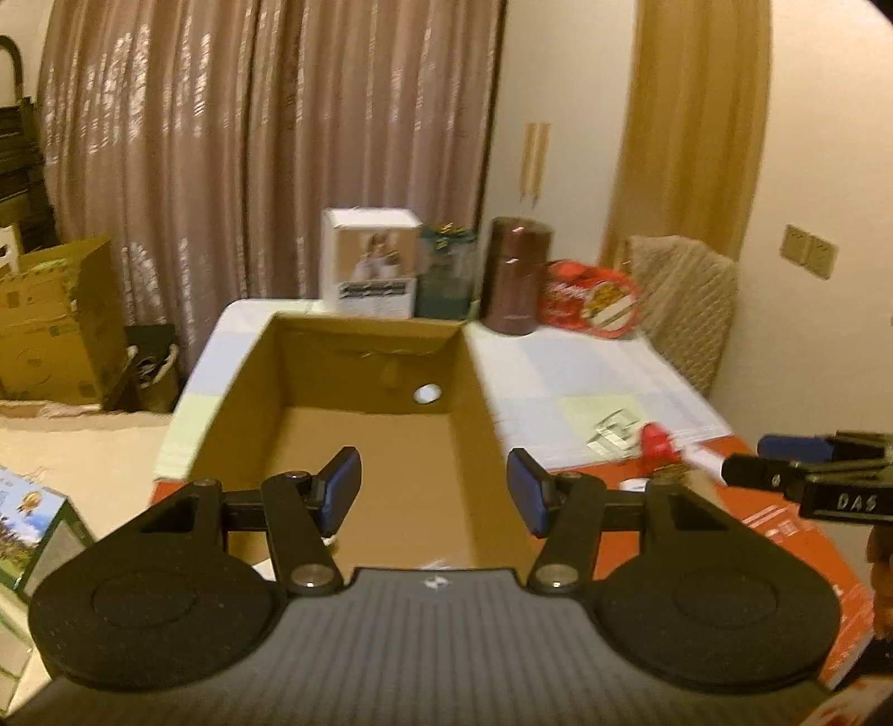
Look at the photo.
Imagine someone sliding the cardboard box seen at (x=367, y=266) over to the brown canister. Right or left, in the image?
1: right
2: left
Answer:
1
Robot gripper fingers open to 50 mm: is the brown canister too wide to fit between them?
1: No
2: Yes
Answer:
2
